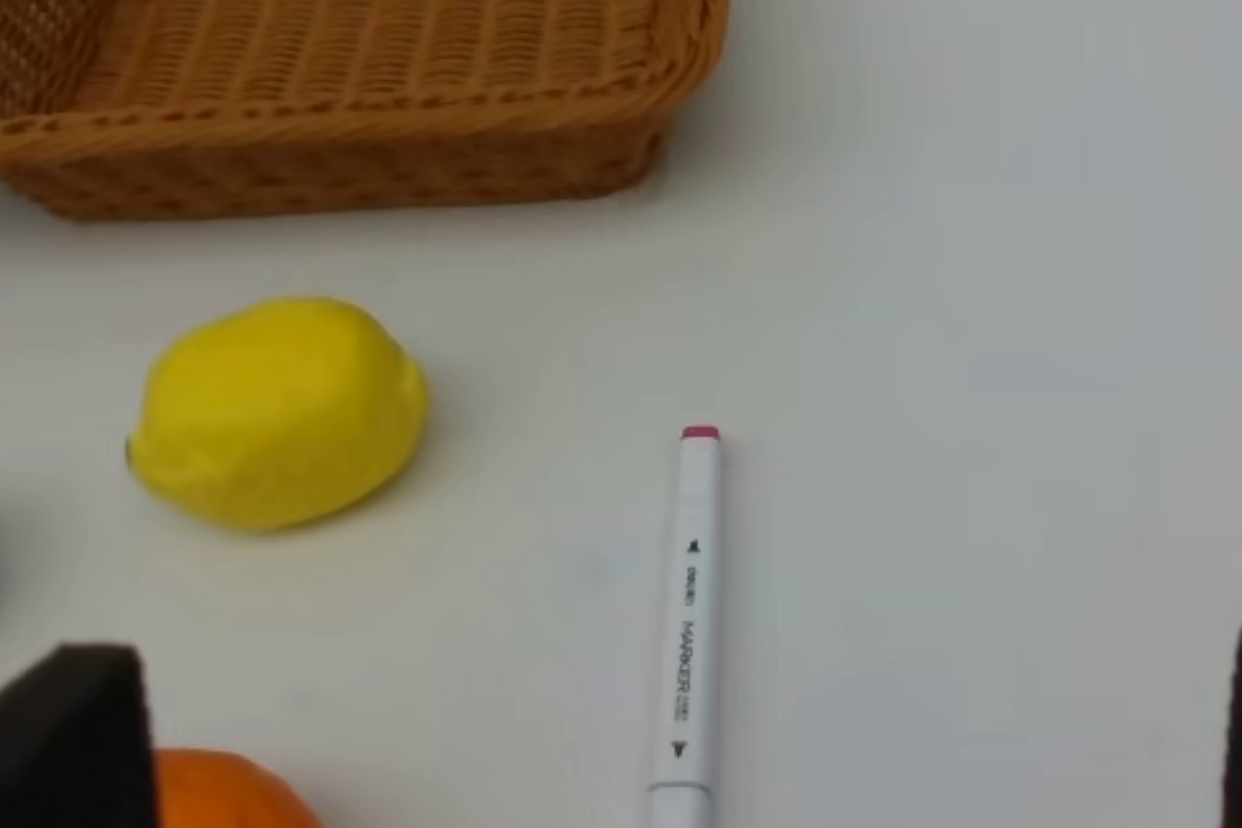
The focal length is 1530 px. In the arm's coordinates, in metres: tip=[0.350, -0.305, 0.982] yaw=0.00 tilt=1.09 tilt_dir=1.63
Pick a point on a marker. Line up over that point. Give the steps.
Marker: at (686, 658)
Going straight down, the gripper lands: below the image
Gap right in the image: about -0.020 m
Gap up in the image: about 0.143 m
Image right, in the arm's axes = (cos(yaw), sin(yaw)) = (cos(0.00), sin(0.00)) = (1.000, 0.000)
Image up, in the arm's axes = (-sin(yaw), cos(yaw)) = (0.000, 1.000)
Move = gap right * image right + gap up * image up = -0.020 * (1.000, 0.000) + 0.143 * (0.000, 1.000) = (-0.020, 0.143) m
Goal = tip + move = (0.350, -0.305) + (-0.020, 0.143) = (0.330, -0.162) m
Length of the move = sqrt((-0.020)^2 + 0.143^2) = 0.144 m
Lined up before the move (within 0.02 m)? 0.144 >= 0.02, so no
